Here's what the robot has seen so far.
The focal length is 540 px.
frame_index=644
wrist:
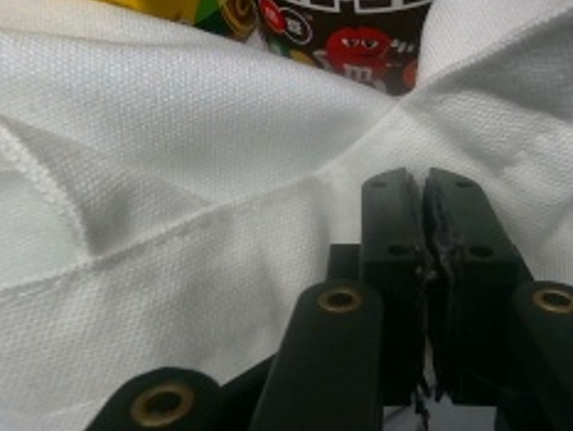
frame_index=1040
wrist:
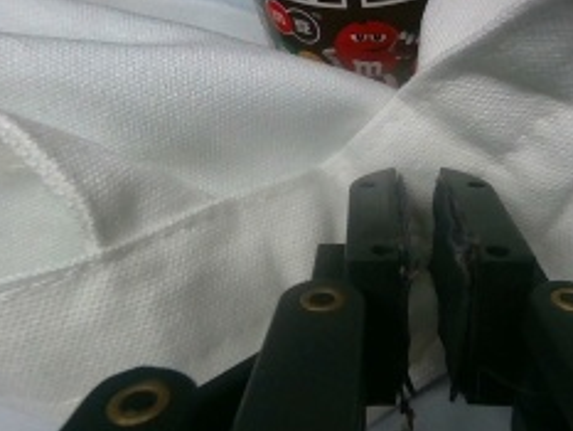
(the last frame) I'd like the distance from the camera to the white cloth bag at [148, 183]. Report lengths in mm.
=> 105 millimeters.
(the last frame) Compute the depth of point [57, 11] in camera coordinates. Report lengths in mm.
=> 121 millimeters.
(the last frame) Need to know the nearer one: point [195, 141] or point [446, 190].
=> Point [446, 190].
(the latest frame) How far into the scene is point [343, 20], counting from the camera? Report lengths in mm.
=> 115 millimeters.
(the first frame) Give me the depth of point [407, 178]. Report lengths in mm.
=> 93 millimeters.
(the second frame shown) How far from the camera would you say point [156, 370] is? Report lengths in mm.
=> 64 millimeters.
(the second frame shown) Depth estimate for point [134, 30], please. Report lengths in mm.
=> 114 millimeters.
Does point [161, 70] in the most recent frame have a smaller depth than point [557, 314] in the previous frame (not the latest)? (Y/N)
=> N.
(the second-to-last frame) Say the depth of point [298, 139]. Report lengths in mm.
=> 108 millimeters.
